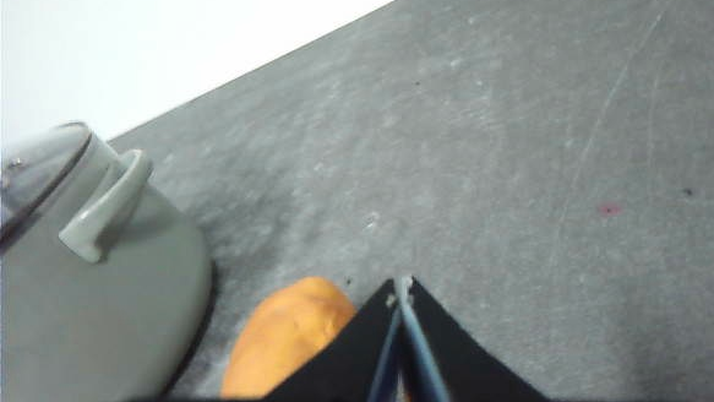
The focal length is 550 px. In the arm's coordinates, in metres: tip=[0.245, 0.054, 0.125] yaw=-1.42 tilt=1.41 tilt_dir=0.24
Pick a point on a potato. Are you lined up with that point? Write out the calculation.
Potato: pixel (287, 336)
Spot straight below the gripper: below the image
Gap right in the image ≈ -0.077 m
Gap up in the image ≈ 0.059 m
Image right, in the arm's axes = (cos(yaw), sin(yaw)) = (cos(-1.42), sin(-1.42)) = (0.150, -0.989)
Image up, in the arm's axes = (-sin(yaw), cos(yaw)) = (0.989, 0.150)
Move = gap right * image right + gap up * image up = -0.077 * (0.150, -0.989) + 0.059 * (0.989, 0.150) = (0.047, 0.085) m
Goal = tip + move = (0.245, 0.054) + (0.047, 0.085) = (0.292, 0.139) m
Length of the move = sqrt(0.047^2 + 0.085^2) = 0.097 m
Lined up (within 0.02 m)? 0.097 >= 0.02, so no
